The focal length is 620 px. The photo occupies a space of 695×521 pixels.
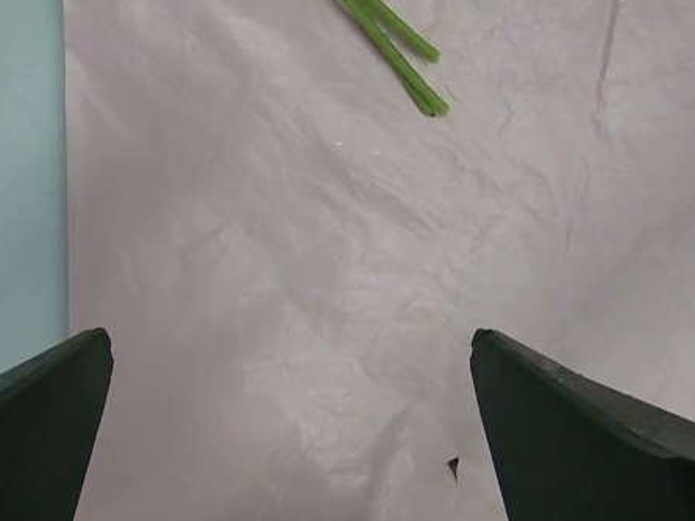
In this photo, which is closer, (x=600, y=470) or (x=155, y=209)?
(x=600, y=470)

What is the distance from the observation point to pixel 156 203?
0.297 meters

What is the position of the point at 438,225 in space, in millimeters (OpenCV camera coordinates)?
(48, -19, 335)

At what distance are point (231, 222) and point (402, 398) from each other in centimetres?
14.0

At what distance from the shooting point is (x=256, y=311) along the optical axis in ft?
1.053

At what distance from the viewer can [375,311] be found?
33.7 cm

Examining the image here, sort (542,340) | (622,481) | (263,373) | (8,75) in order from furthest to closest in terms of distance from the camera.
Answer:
(542,340) → (263,373) → (8,75) → (622,481)

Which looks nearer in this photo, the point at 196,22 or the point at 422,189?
the point at 196,22

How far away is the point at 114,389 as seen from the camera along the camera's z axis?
0.312 meters

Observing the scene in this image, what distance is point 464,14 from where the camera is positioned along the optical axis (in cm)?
31.1

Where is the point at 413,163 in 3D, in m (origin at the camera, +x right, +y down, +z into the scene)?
(0.034, -0.051, 0.324)

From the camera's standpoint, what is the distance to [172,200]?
299 millimetres

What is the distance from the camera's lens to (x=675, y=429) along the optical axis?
88 mm

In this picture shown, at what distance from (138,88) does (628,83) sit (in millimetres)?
255

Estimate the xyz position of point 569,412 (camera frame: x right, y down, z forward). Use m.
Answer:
(0.035, 0.024, 0.099)

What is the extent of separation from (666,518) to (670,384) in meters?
0.353

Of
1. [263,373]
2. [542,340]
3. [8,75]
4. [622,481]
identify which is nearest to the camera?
[622,481]

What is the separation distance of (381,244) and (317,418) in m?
0.104

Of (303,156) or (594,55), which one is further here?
(594,55)

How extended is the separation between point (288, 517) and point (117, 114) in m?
0.240

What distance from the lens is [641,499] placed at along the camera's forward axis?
79mm

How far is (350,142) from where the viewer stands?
31.4 centimetres

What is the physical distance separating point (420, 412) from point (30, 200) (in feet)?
0.785
